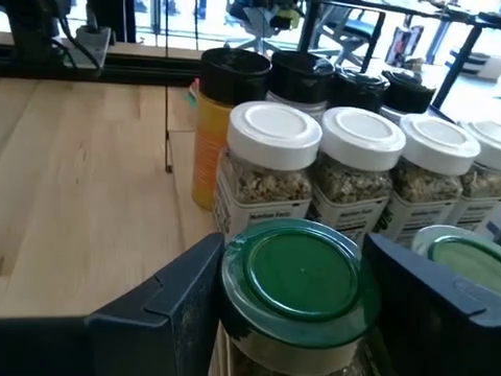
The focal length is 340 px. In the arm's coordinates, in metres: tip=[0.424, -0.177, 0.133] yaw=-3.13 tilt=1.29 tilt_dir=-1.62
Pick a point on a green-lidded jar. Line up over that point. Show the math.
Green-lidded jar: at (290, 274)
Going straight down, the gripper lands at: (295, 247)
Offset right in the picture ≈ -0.005 m
Offset up in the picture ≈ -0.018 m
Picture right, in the arm's axes = (cos(yaw), sin(yaw)) = (cos(-3.13), sin(-3.13)) = (-1.000, -0.012)
Picture up, in the arm's axes = (-sin(yaw), cos(yaw)) = (0.012, -1.000)
Move = offset right · picture right + offset up · picture up = -0.005 · (-1.000, -0.012) + (-0.018) · (0.012, -1.000) = (0.005, 0.018) m
New position = tip + move = (0.424, -0.177) + (0.005, 0.018) = (0.429, -0.159) m
Length of the move = √(0.005² + 0.018²) = 0.019 m
Lined up before moving (within 0.02 m)? 0.019 < 0.02, so yes
